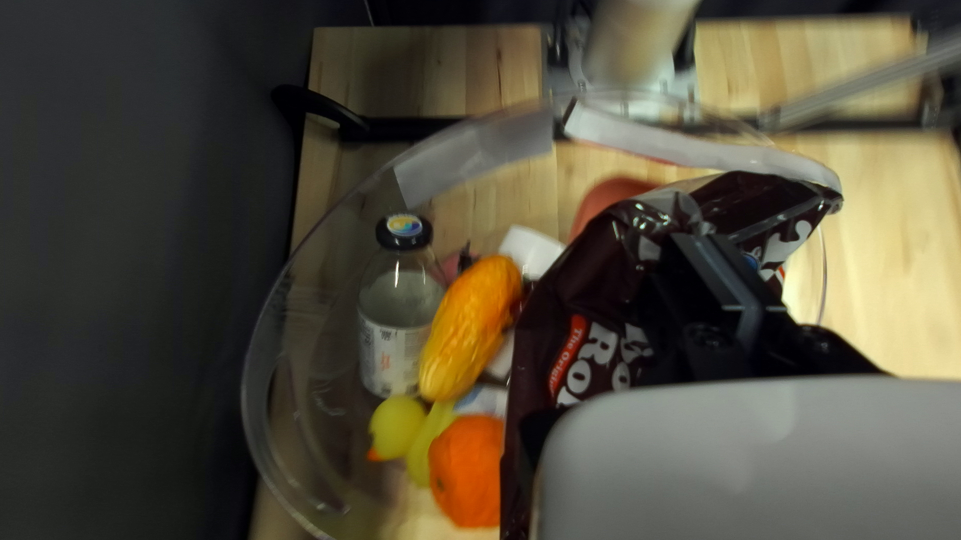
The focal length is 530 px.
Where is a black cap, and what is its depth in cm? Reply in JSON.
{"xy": [402, 231], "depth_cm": 37.8}
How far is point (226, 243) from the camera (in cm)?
47.8
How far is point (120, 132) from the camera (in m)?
0.35
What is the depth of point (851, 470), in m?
0.07
